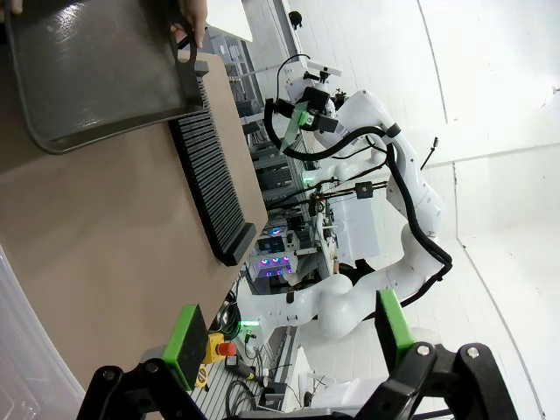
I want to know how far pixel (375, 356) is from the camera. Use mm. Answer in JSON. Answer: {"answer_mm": 3254}
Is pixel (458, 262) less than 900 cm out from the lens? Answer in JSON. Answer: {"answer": true}
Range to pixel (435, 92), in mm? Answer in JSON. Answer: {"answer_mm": 3805}
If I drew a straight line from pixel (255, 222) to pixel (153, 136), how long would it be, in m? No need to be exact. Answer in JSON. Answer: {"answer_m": 0.50}
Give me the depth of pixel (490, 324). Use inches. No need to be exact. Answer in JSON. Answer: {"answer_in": 115}
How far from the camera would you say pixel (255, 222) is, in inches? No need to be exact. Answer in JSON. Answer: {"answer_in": 39}
